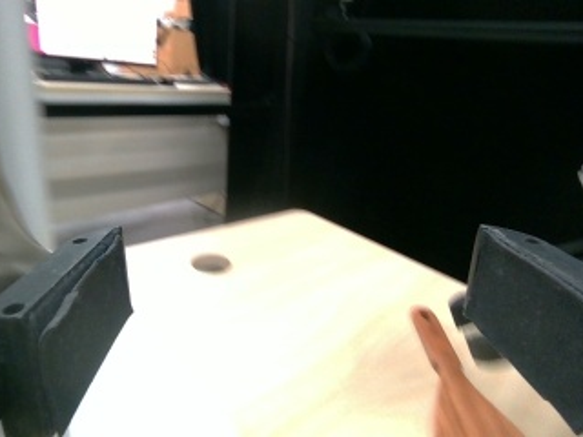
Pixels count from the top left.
Compared with the spot at [439, 126], is the spot at [545, 385] farther from the camera? -> No
Which of the two, the spot at [199, 179] or the spot at [168, 357], is further from the camera? -> The spot at [199, 179]
Do you think the spot at [203, 224] or the spot at [409, 223] is closer to the camera? -> The spot at [409, 223]
Give me the range from the camera to the spot at [321, 223]. Report lengths in millimetres. -> 655 mm
How long would a straight line from the spot at [409, 223] to the spot at [203, 224] be in millimetres? -> 1093 mm
